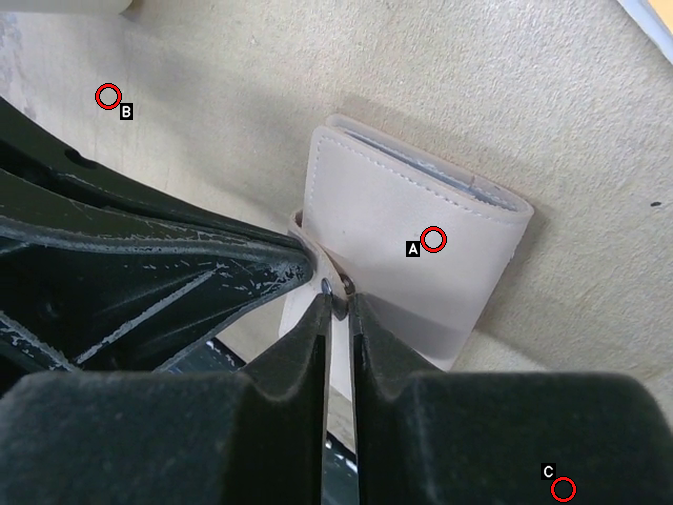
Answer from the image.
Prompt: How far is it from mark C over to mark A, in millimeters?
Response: 98 mm.

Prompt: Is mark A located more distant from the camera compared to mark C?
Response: Yes.

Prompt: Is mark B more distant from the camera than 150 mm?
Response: Yes.

